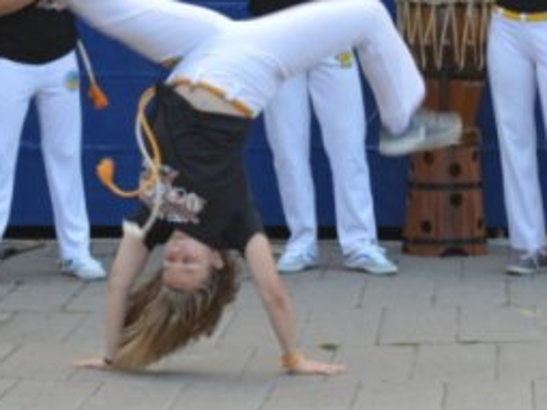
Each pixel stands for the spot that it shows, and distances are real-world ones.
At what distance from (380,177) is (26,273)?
184 centimetres

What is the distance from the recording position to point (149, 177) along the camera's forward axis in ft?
25.8

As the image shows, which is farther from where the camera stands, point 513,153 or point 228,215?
point 513,153

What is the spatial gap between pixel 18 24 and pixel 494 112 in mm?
2248

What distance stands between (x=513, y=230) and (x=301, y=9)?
2744 mm

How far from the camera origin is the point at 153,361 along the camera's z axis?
8032mm

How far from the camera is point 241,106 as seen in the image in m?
7.84

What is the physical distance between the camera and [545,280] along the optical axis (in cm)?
1011

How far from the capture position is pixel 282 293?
25.8 ft

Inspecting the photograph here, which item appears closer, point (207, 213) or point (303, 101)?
point (207, 213)

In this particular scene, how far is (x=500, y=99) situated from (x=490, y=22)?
1.37 ft

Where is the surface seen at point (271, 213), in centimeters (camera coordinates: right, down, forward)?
(-1, 4, 1125)

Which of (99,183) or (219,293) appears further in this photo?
(99,183)

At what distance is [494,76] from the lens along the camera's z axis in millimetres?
10257

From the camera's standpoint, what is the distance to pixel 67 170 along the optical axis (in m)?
10.2

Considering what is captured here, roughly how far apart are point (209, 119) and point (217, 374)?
0.96 m

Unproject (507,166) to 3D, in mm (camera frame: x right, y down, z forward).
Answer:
(1052, -174, 10300)

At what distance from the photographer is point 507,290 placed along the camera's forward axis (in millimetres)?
9856

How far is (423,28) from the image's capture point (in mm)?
10685

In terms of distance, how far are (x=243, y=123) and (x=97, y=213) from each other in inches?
140

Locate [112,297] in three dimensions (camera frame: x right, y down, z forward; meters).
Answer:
(-0.56, 0.32, 8.08)
